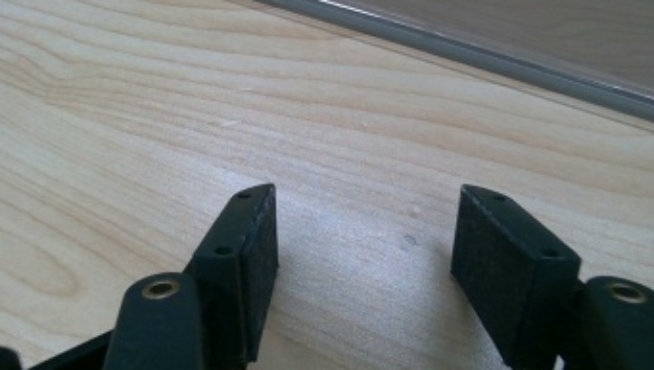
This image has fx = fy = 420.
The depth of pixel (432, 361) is 9 centimeters.
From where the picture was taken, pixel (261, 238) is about 8 centimeters away.
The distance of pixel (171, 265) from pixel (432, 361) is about 7 centimeters.
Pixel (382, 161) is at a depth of 12 centimeters.
